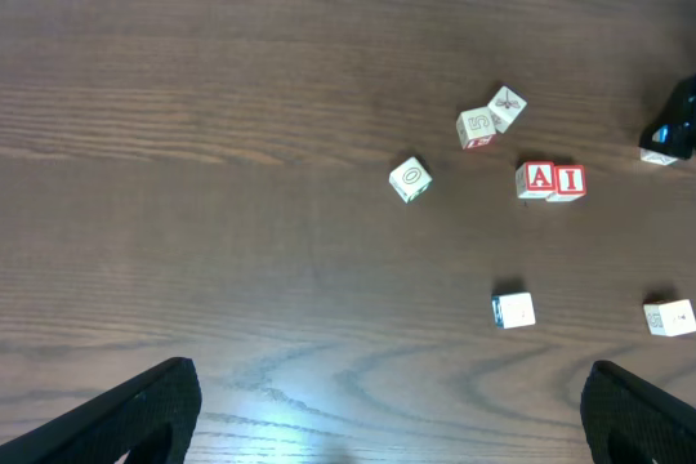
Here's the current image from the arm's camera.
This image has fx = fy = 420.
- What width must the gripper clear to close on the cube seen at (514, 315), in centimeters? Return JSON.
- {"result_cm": 3.7}
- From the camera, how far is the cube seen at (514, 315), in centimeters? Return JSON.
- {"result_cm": 39.2}
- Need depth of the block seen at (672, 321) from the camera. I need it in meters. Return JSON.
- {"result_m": 0.397}
